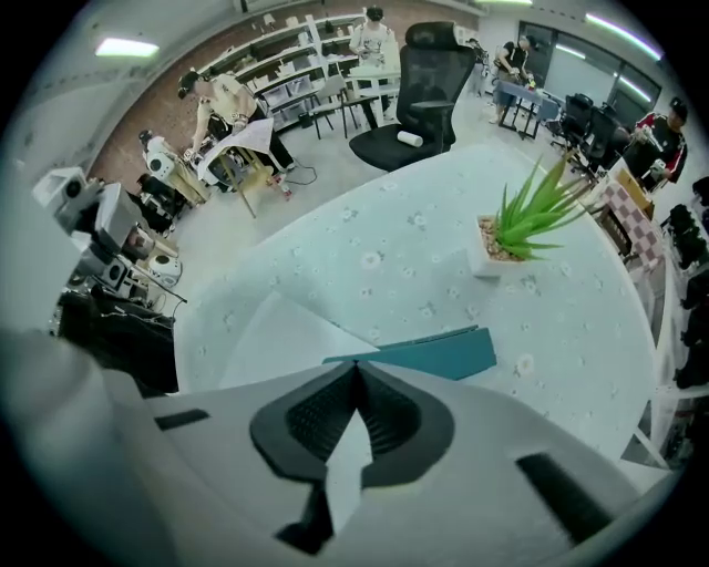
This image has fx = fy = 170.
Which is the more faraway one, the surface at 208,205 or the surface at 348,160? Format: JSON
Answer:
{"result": "surface at 208,205"}
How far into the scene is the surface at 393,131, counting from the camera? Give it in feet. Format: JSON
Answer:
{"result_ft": 2.9}
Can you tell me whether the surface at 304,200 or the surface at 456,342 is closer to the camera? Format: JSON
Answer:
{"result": "surface at 456,342"}
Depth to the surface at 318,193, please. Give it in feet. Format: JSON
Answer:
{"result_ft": 4.8}
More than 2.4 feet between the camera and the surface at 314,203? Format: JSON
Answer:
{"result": true}
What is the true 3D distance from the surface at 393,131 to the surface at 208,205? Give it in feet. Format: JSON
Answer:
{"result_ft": 9.2}
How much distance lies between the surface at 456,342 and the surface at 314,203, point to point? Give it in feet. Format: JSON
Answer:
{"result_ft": 5.1}
